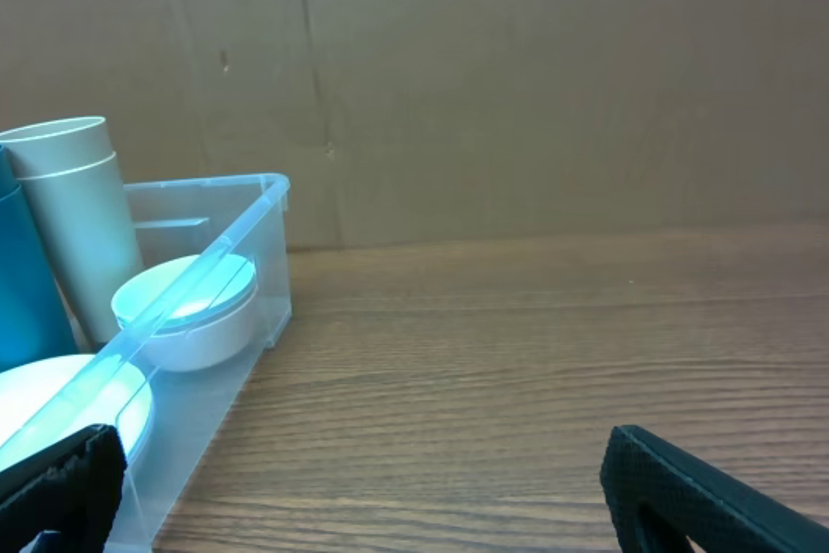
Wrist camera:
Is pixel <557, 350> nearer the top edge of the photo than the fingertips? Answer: Yes.
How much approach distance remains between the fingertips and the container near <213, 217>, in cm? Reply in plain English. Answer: Along where the gripper points, the separation between its tips and the container near <213, 217> is 40.6cm.
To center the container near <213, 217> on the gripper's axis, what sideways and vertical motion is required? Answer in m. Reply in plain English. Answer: In the end effector's frame, pointing the fingers straight at the container near <213, 217> calls for a shift of 0.145m left and 0.091m down.
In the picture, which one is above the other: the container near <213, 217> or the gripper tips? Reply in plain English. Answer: The container near <213, 217> appears above the gripper tips in the picture.
